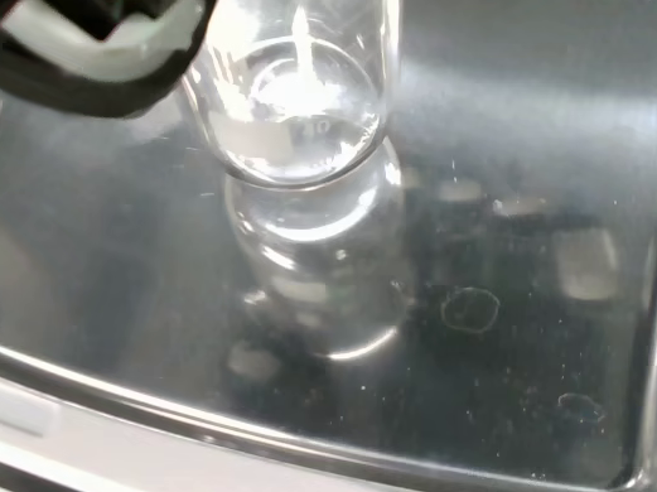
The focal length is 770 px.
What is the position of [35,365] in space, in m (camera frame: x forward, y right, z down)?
(0.183, -0.069, 0.028)

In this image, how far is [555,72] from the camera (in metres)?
0.20

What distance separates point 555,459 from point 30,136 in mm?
157

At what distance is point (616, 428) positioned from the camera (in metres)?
0.16

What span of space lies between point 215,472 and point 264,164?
0.07 meters

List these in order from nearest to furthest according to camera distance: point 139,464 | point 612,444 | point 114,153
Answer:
point 612,444, point 139,464, point 114,153

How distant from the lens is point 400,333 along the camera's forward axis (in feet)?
0.58

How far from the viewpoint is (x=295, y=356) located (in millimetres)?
177

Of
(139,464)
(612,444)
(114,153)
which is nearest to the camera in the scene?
(612,444)

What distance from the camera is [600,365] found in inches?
6.55

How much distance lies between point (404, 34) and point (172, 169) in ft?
0.24

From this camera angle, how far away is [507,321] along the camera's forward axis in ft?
0.57

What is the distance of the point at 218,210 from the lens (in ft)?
0.64

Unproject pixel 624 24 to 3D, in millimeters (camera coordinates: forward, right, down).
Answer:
(204, 77, -58)

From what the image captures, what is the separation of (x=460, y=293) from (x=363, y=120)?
4.8 cm

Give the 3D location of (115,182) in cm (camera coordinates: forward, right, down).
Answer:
(20.3, -5.6, -1.7)

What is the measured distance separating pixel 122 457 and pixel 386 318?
0.07 meters

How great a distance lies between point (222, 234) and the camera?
0.19 meters

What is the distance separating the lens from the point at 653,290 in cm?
17.1

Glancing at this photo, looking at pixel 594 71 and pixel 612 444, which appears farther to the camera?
pixel 594 71

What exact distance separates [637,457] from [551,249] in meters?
0.05

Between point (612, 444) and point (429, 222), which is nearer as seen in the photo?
point (612, 444)

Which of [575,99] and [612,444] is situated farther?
[575,99]
